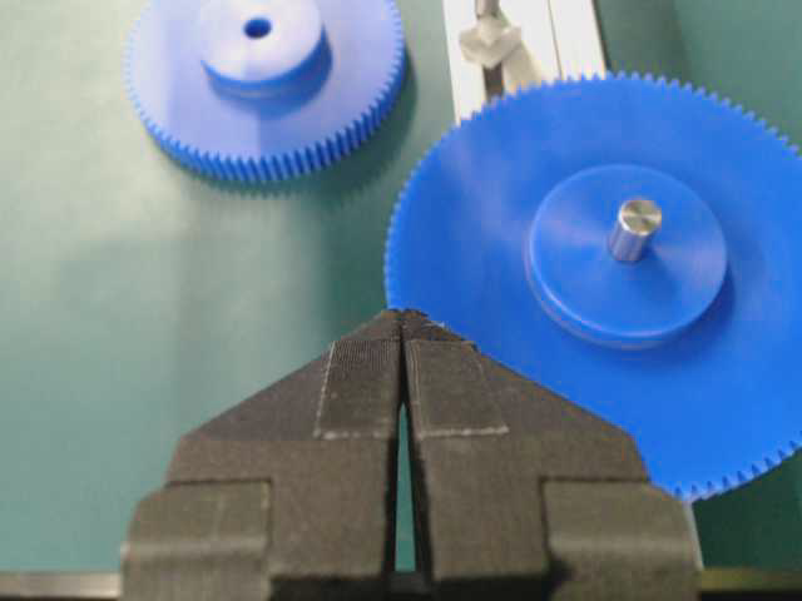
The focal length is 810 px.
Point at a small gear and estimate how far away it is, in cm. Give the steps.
Location: (252, 90)
Edge pixels: (128, 91), (399, 91)
Span in pixels = 399 - 128 = 271 px
Physical span ≈ 11.5 cm
Distance = focal length × physical span / span in pixels = 810 × 11.5 / 271 = 34.4 cm
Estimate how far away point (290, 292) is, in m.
0.32
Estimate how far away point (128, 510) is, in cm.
28.4
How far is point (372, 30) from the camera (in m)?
0.34
